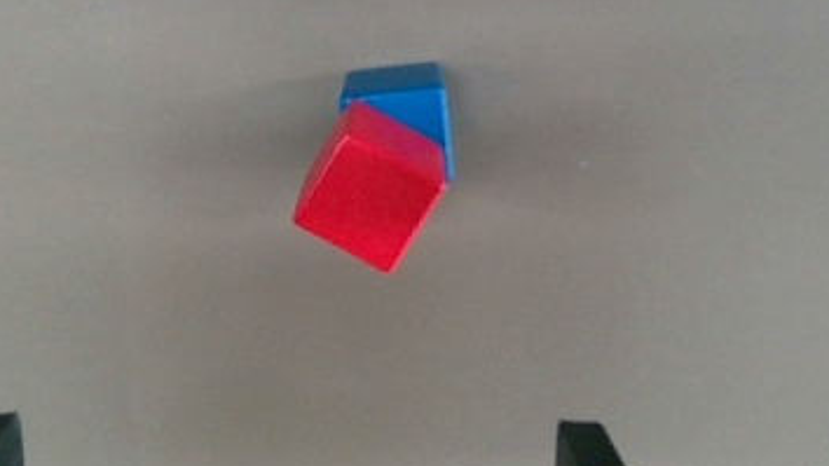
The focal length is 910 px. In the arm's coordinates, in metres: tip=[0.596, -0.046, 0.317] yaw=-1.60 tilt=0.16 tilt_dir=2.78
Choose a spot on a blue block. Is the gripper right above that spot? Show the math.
Blue block: at (410, 92)
Going straight down, the gripper lands at: (359, 76)
Offset right in the picture ≈ 0.025 m
Offset up in the picture ≈ -0.002 m
Picture right, in the arm's axes = (cos(yaw), sin(yaw)) = (cos(-1.60), sin(-1.60)) = (-0.029, -1.000)
Picture up, in the arm's axes = (-sin(yaw), cos(yaw)) = (1.000, -0.029)
Move = offset right × picture right + offset up × picture up = 0.025 × (-0.029, -1.000) + (-0.002) × (1.000, -0.029) = (-0.003, -0.025) m
Goal = tip + move = (0.596, -0.046) + (-0.003, -0.025) = (0.593, -0.071) m
Length of the move = √((-0.003)² + (-0.025)²) = 0.025 m
Lined up (within 0.02 m)? 0.025 ≥ 0.02, so no
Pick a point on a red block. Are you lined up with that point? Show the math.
Red block: at (375, 186)
Going straight down, the gripper lands at: (359, 76)
Offset right in the picture ≈ 0.009 m
Offset up in the picture ≈ -0.032 m
Picture right, in the arm's axes = (cos(yaw), sin(yaw)) = (cos(-1.60), sin(-1.60)) = (-0.029, -1.000)
Picture up, in the arm's axes = (-sin(yaw), cos(yaw)) = (1.000, -0.029)
Move = offset right × picture right + offset up × picture up = 0.009 × (-0.029, -1.000) + (-0.032) × (1.000, -0.029) = (-0.032, -0.008) m
Goal = tip + move = (0.596, -0.046) + (-0.032, -0.008) = (0.564, -0.054) m
Length of the move = √((-0.032)² + (-0.008)²) = 0.033 m
Lined up (within 0.02 m)? 0.033 ≥ 0.02, so no
